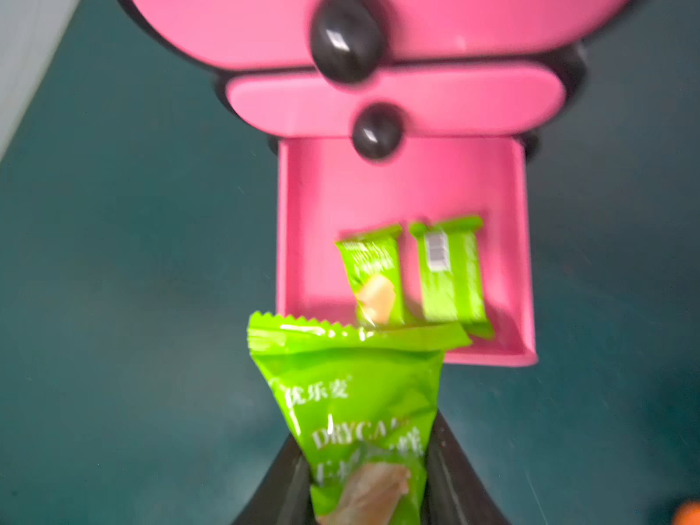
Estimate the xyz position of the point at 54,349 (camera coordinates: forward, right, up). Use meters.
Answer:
(0.314, -0.303, -0.083)

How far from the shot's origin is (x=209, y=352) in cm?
27.3

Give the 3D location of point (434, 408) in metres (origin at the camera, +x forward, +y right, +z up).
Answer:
(0.069, 0.020, -0.032)

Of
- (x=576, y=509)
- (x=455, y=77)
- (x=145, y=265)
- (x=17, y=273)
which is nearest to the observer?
(x=455, y=77)

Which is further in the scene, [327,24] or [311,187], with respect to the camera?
[311,187]

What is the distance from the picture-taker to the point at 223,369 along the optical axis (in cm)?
26.8

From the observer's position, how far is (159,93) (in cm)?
32.7

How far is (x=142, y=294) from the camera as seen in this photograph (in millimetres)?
298

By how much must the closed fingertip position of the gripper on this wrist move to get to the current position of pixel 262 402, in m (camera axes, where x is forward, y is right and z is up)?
(0.160, -0.078, -0.063)

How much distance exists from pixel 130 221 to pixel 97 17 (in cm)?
26.2

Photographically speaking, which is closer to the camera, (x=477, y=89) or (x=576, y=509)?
(x=477, y=89)

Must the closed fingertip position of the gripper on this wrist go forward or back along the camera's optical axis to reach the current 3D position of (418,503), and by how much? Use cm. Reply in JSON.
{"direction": "back", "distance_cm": 3.7}

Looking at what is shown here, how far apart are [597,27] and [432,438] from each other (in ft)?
0.40

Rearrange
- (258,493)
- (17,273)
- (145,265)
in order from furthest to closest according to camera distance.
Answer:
(17,273) > (145,265) > (258,493)

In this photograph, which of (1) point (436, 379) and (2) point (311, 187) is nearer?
(1) point (436, 379)

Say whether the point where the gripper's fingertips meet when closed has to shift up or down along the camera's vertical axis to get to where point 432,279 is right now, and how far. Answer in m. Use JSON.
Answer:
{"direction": "up", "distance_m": 0.039}

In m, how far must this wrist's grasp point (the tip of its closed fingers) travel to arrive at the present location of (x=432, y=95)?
0.12

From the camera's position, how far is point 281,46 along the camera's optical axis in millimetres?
100

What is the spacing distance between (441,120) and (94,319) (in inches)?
14.37

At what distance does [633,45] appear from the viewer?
0.746 feet

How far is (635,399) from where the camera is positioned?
0.20 metres

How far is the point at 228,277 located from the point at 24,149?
32.2 centimetres

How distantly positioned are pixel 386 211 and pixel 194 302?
0.670 ft

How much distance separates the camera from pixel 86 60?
0.36 meters

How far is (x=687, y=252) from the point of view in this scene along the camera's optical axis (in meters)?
0.20

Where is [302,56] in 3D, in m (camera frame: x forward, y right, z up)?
(0.102, -0.016, 0.067)

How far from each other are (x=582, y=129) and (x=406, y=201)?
166 millimetres
